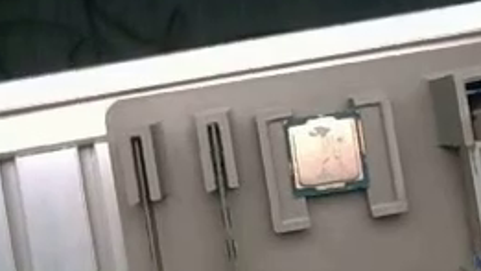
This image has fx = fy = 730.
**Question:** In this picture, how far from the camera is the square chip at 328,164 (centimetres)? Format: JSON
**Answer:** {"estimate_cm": 34.8}

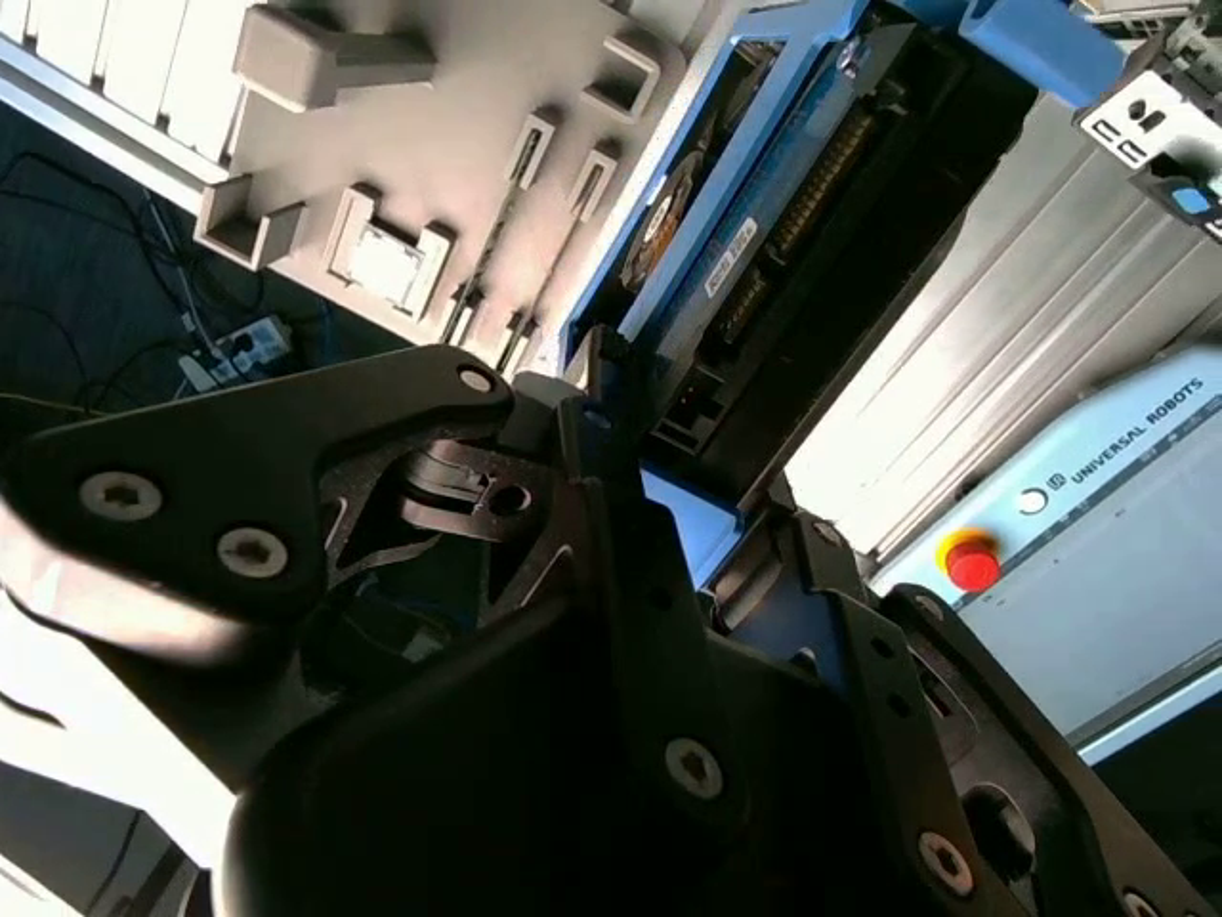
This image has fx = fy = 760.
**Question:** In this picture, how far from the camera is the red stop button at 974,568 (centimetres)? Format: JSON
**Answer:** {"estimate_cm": 44.8}

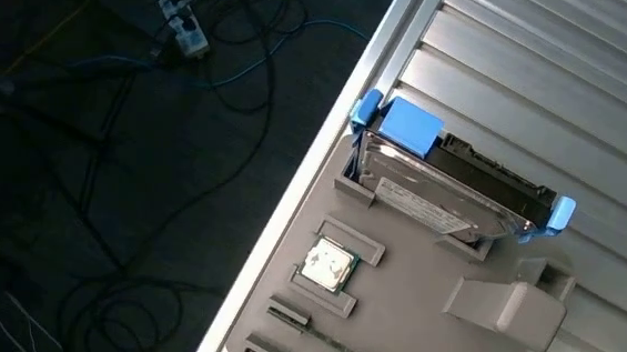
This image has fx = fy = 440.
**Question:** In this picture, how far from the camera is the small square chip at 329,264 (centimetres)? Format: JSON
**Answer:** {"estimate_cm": 34.8}

